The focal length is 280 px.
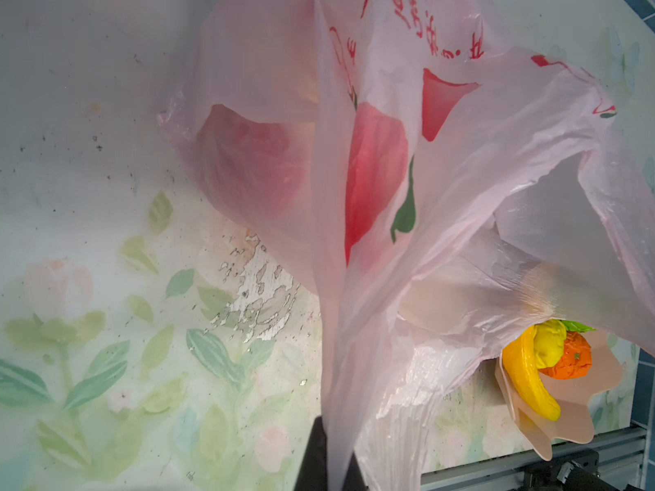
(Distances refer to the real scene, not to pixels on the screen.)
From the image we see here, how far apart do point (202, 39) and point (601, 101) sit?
0.26 metres

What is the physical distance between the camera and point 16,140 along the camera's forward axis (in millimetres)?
191

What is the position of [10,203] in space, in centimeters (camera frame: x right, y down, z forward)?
(-21.4, -2.6, 18.8)

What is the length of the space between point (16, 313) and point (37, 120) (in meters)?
0.13

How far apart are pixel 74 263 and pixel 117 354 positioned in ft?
0.23

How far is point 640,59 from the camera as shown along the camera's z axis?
52.6 cm

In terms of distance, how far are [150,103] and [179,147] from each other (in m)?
0.04

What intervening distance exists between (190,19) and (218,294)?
210 mm

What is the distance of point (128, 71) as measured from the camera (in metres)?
0.22

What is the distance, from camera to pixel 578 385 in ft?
1.26

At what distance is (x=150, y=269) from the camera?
21.9cm

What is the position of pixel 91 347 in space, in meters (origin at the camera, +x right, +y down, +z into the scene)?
(-0.178, 0.072, 0.202)

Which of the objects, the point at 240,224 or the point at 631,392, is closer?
the point at 240,224

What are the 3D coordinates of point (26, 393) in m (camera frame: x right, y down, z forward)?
(-0.214, 0.098, 0.187)

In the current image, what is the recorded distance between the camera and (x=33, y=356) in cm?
18.9

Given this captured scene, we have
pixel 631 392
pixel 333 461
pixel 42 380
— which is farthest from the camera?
pixel 631 392

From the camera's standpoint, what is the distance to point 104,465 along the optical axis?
0.665 ft

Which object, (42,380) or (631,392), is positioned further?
(631,392)

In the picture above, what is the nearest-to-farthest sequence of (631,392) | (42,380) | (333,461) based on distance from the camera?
(333,461) → (42,380) → (631,392)

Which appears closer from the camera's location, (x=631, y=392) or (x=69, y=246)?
(x=69, y=246)

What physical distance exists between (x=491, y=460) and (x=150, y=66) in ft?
1.95

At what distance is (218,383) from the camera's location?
9.31 inches

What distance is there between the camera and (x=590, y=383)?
0.38 metres
